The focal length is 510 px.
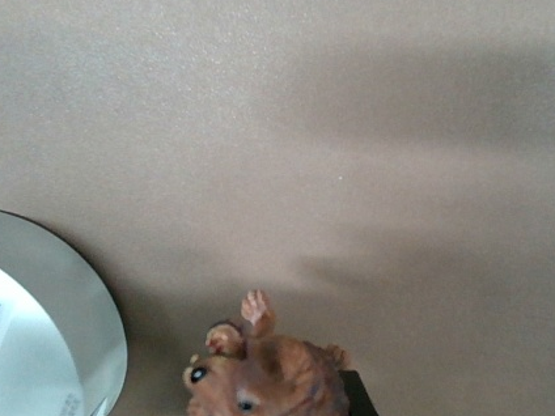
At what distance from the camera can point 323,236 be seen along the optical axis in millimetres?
197

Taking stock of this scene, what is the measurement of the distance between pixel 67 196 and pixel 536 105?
7.16 inches

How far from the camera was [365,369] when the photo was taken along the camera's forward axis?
0.208 metres

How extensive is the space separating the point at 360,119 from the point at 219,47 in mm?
57

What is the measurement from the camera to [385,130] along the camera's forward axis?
184 mm

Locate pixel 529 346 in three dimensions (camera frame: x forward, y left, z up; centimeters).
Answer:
(19.4, -10.2, -5.6)

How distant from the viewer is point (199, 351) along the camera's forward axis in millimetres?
218

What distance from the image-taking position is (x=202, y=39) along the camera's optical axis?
187mm

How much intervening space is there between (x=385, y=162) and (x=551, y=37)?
0.071 m

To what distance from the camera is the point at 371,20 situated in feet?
0.576

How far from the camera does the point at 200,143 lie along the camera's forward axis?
0.644 feet

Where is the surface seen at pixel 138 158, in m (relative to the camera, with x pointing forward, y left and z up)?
(0.202, 0.053, 0.019)

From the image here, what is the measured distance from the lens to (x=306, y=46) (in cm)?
18.1

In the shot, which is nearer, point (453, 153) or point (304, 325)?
point (453, 153)

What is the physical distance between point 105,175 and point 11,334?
2.64 inches

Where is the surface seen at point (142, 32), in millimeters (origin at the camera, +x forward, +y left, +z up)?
(190, 48, 63)

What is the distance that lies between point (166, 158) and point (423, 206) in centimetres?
10.0

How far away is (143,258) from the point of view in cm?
21.2

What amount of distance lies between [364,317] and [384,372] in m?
0.027

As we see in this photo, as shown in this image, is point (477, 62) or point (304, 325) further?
point (304, 325)
